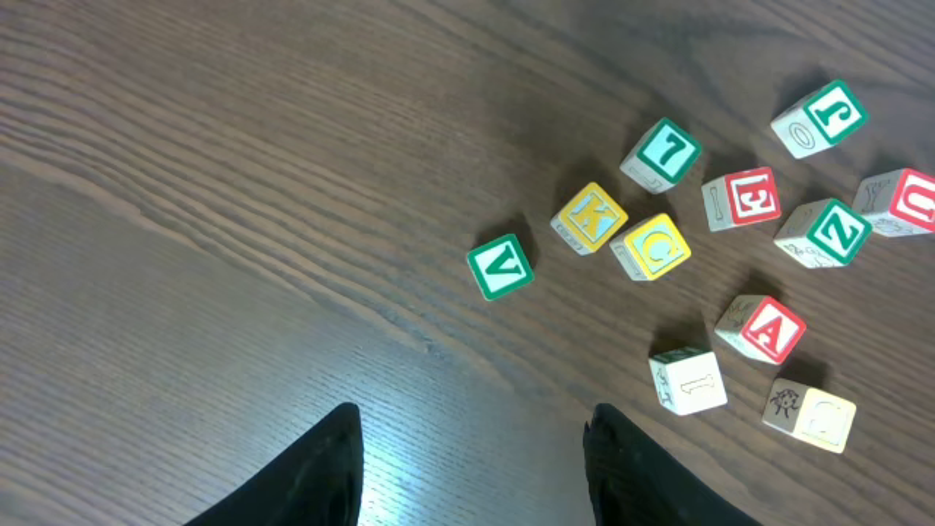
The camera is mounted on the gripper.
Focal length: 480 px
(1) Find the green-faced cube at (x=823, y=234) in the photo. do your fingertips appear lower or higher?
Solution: Lower
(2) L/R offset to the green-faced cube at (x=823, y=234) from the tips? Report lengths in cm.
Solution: 20.4 cm to the right
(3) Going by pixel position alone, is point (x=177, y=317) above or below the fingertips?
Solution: Above
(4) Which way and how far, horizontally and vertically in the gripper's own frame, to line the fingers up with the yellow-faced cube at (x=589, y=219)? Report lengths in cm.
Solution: 6.8 cm to the right, 2.5 cm down
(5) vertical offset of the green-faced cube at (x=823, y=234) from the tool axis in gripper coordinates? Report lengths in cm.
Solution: 3.2 cm down
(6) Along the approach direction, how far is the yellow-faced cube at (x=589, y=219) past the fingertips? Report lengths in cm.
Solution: 18.4 cm
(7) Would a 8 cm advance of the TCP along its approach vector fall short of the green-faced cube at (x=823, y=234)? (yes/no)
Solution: Yes
